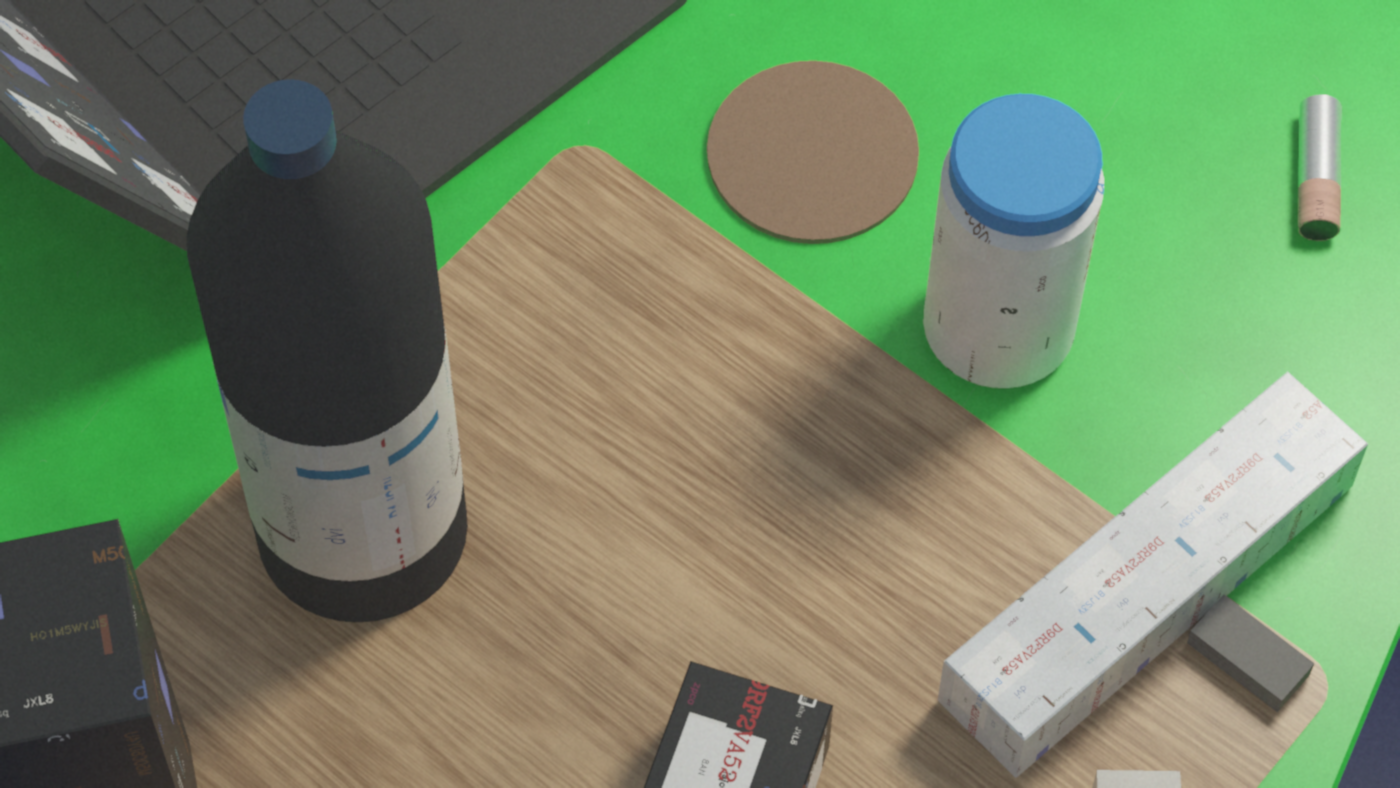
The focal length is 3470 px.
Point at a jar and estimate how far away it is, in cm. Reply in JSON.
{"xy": [1013, 240], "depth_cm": 137.1}
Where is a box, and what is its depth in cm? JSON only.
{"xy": [1150, 574], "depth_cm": 139.1}
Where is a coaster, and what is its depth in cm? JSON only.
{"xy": [813, 152], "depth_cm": 152.9}
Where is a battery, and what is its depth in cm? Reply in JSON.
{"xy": [1319, 168], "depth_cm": 151.0}
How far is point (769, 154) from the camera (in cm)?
152.9
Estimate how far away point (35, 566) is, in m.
1.209
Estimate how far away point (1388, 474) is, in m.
1.459
